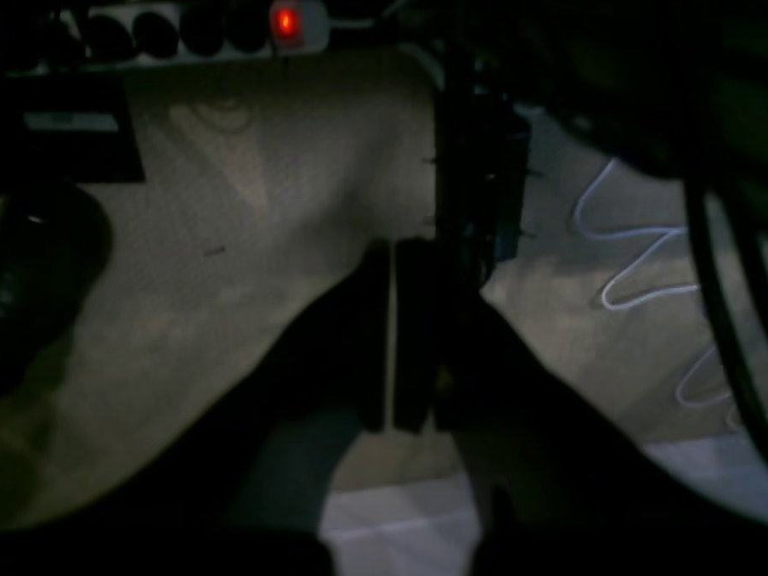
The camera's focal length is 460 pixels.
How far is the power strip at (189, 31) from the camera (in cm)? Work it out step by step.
True size ≈ 25.9 cm
Endpoints: (64, 42), (330, 20)
Size in pixels = √((330 - 64)² + (42 - 20)²) = 267 px
Depth = focal length × true size / size in pixels = 460 × 25.9 / 267 = 44.6 cm
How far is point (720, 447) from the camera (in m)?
1.229
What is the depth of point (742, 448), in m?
1.218
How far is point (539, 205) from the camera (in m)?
0.774
